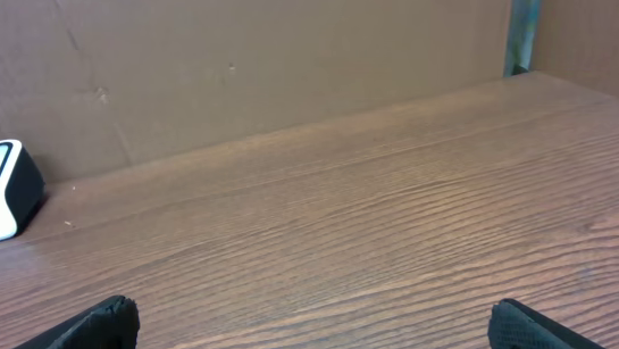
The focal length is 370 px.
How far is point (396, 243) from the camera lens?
1.125 ft

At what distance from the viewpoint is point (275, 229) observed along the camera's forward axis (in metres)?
0.393

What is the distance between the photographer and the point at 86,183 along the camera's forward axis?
1.854 feet

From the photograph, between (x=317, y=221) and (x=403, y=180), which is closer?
(x=317, y=221)

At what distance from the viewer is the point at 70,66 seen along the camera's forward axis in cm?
51.8

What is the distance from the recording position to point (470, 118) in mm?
545

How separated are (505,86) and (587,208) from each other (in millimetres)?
351

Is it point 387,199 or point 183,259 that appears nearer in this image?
point 183,259

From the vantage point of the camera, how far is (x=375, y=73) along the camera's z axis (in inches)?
24.11

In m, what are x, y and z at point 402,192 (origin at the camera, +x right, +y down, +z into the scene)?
(0.105, 0.021, 0.412)

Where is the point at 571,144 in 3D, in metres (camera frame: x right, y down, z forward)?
(0.322, -0.036, 0.443)

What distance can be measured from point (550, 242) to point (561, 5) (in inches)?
18.27

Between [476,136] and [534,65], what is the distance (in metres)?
0.286

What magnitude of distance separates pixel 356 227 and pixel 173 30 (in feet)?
1.252

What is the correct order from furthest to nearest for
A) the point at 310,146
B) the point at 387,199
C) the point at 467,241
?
the point at 310,146
the point at 387,199
the point at 467,241

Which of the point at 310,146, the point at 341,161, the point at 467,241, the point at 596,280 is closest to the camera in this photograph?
the point at 596,280

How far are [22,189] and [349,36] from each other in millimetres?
503

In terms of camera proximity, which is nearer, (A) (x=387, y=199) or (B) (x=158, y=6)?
(A) (x=387, y=199)

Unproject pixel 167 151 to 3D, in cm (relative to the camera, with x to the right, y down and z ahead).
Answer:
(-23.0, -3.7, 60.3)

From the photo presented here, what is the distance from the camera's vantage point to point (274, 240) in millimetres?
377

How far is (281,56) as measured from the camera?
1.867ft

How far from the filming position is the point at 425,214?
0.374 meters
